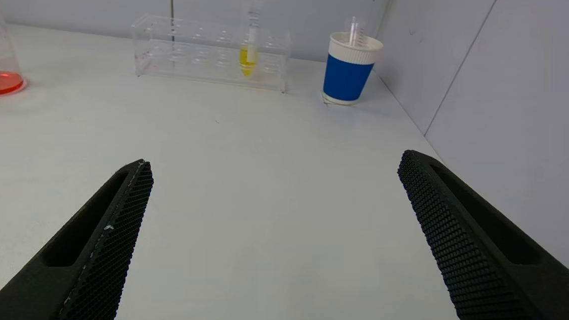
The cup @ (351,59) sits 0.460 m from the camera.
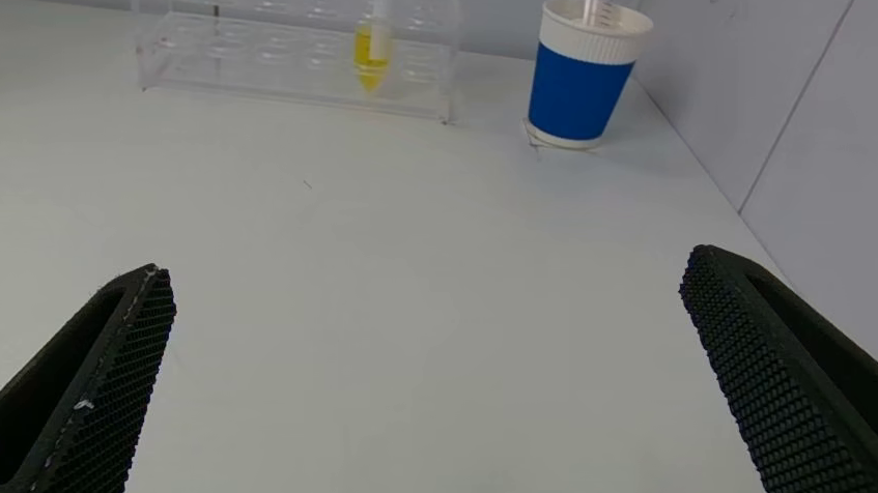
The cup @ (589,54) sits 0.456 m from the camera.
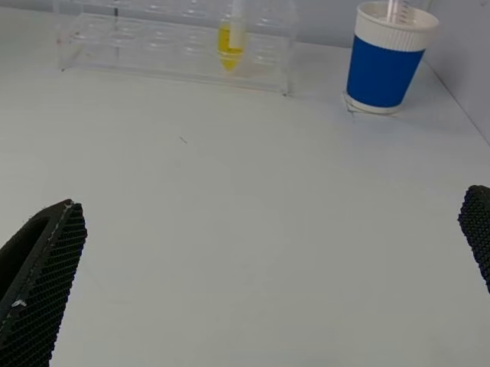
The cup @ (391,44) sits 0.456 m from the camera.
